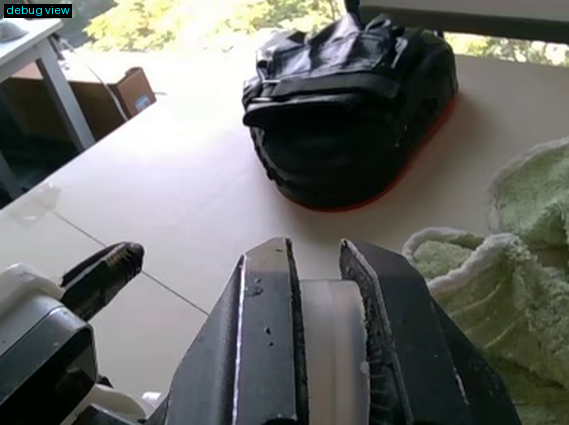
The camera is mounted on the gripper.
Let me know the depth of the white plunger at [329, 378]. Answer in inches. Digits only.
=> 3.0
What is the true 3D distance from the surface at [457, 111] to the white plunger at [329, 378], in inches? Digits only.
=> 21.0
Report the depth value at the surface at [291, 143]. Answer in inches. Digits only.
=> 19.5
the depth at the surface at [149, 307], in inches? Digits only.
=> 19.0
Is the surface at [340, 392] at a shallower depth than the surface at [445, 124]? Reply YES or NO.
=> YES
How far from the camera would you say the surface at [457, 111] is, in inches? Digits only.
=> 22.6
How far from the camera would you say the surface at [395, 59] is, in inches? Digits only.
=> 20.2
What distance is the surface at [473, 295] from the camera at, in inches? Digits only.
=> 12.2
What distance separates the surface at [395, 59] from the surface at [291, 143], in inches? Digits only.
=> 4.5
